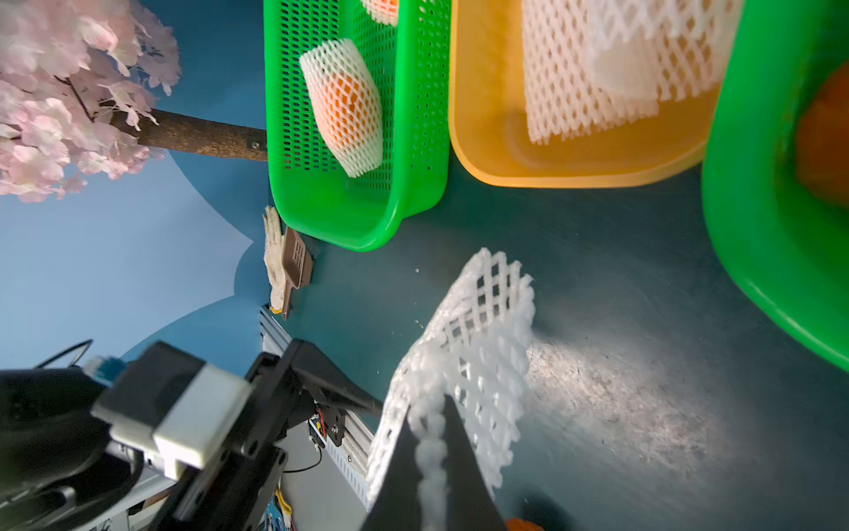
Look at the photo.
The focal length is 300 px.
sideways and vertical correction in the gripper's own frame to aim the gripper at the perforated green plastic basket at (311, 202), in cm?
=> 15.6 cm to the left and 3.6 cm down
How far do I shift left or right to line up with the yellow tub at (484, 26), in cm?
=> 4.3 cm to the right
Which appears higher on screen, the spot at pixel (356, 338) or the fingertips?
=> the spot at pixel (356, 338)
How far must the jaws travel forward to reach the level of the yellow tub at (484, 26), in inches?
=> 8.2 in
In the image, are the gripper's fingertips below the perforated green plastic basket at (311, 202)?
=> yes
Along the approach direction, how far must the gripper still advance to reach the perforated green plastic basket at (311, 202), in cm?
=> 32.0 cm
